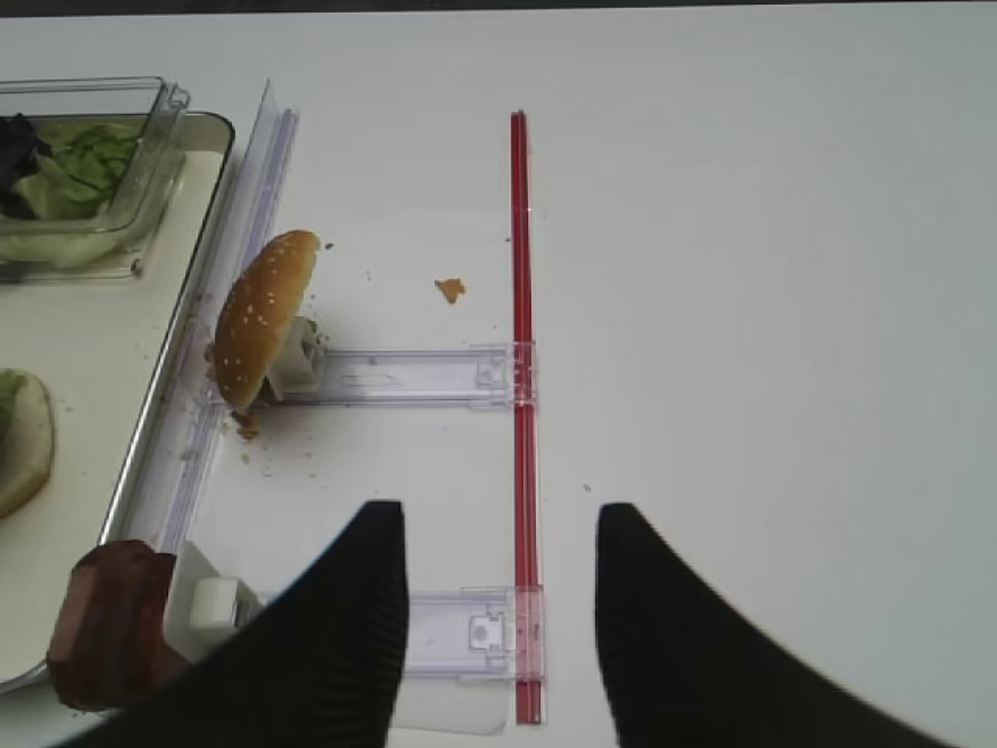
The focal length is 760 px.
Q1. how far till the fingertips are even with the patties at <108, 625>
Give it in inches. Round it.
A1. 5 inches

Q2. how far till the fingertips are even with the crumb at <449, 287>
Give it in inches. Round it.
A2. 13 inches

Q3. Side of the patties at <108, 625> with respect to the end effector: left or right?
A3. left

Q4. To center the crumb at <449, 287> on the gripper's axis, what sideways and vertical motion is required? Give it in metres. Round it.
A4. 0.03 metres to the left; 0.06 metres down

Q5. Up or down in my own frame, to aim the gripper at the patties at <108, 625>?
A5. down

